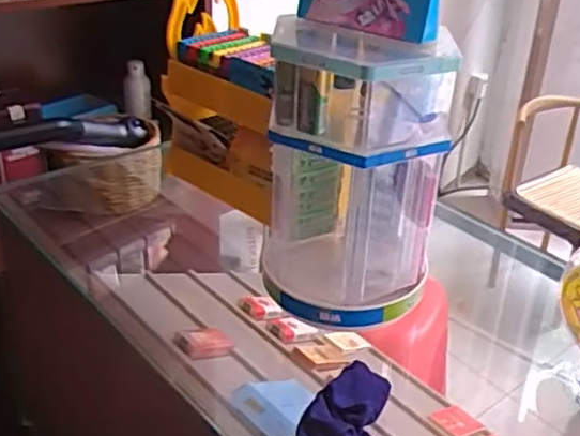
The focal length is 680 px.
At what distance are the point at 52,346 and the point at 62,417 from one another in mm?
132

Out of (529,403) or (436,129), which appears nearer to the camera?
(436,129)

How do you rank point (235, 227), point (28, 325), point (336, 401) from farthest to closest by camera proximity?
point (235, 227) → point (28, 325) → point (336, 401)

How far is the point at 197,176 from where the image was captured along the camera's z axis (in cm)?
111.8

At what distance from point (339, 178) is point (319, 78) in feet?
0.85

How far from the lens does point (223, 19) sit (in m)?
1.15

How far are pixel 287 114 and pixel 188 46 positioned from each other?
1.220ft

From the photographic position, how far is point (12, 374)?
1280mm

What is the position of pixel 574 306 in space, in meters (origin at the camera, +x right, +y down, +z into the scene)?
(0.325, 0.101, 0.757)

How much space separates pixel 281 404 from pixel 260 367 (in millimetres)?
198

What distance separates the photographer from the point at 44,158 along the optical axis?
1356 mm

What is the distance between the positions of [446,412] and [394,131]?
0.60 meters

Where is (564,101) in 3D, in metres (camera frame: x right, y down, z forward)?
(1.048, -0.445, 2.473)

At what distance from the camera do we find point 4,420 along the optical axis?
50.45 inches

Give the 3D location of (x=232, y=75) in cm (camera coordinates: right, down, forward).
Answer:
(-8.1, -20.5, 97.1)

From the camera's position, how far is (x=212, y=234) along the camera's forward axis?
1.61 metres

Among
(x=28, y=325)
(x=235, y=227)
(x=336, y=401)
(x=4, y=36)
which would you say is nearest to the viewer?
(x=336, y=401)

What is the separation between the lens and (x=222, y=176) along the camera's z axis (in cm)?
107.0

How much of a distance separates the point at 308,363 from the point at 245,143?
39.9cm

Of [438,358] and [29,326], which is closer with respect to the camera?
[29,326]

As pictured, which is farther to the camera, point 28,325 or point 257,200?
point 28,325

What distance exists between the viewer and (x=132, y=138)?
1399 millimetres

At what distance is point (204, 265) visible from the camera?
1.60 m
